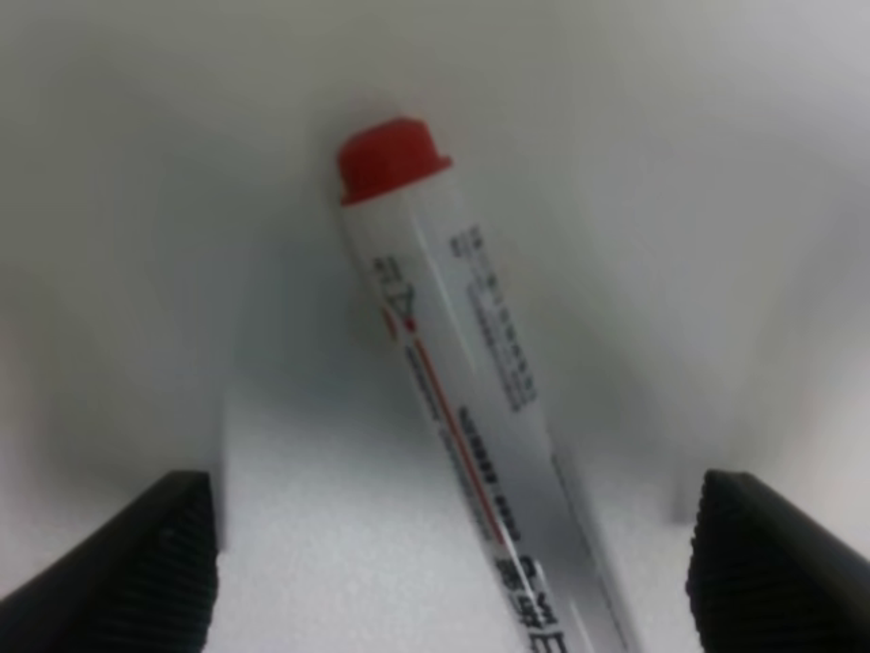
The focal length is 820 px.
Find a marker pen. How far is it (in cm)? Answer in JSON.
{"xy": [462, 369], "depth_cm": 10.6}
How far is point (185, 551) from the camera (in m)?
0.108
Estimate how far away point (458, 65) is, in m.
0.111
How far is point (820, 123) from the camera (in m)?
0.116
